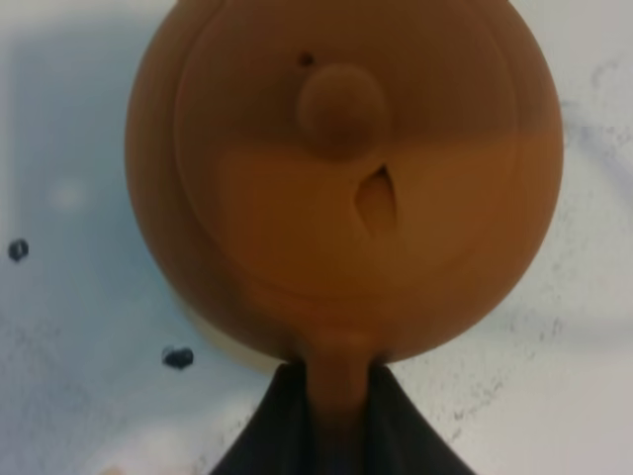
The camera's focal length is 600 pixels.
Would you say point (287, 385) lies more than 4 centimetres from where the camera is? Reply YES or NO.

YES

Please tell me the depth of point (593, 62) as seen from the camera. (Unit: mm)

225 millimetres

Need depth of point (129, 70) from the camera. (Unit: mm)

223 millimetres

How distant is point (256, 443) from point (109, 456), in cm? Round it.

14 centimetres

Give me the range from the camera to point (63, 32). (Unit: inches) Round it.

9 inches

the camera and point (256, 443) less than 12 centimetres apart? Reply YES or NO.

YES

